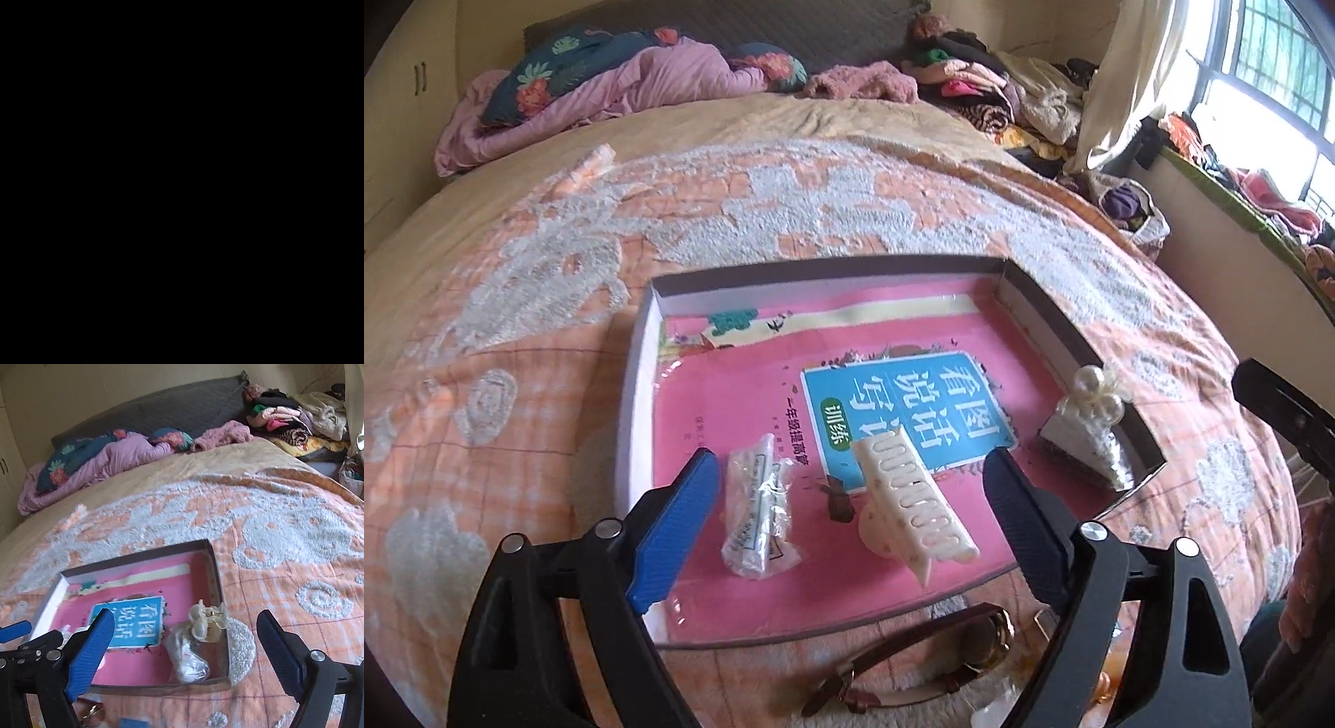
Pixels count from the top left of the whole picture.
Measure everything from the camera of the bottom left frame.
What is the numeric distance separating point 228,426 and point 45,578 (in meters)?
1.45

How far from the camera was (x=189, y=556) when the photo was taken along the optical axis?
0.35 meters

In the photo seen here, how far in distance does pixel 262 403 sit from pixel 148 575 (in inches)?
64.88

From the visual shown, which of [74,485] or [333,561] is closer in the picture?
[333,561]

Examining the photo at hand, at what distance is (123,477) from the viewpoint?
121.5cm

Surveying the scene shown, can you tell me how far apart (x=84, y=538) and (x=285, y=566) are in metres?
0.53

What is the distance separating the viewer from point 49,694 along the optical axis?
0.05m

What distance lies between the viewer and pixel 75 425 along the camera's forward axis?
6.177ft

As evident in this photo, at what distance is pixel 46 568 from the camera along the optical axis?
1.598 feet

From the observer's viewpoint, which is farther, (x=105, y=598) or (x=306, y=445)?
(x=306, y=445)

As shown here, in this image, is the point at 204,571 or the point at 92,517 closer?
the point at 204,571

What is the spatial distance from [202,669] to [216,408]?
1996 millimetres

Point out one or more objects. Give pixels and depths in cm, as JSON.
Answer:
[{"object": "box", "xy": [214, 569], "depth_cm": 28.4}]

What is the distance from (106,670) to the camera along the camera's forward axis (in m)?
0.21

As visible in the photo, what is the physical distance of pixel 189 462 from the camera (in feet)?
3.44

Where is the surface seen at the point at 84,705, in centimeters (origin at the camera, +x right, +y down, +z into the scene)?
(-11.9, 18.9, 17.7)

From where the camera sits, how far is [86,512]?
80.6 cm

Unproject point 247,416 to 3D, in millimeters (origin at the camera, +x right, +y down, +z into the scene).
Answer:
(590, -1197, 1586)
